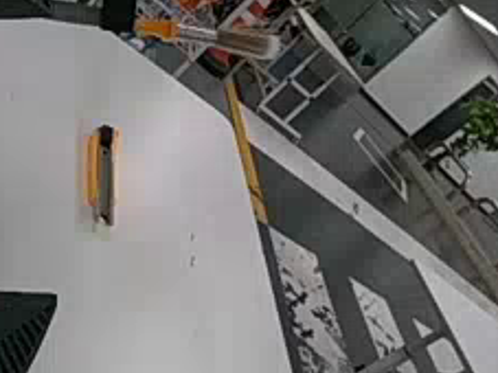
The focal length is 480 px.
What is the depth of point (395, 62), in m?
6.88
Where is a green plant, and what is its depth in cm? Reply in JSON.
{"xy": [483, 137], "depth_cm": 694.3}
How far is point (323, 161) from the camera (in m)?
4.20
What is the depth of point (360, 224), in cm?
372.4
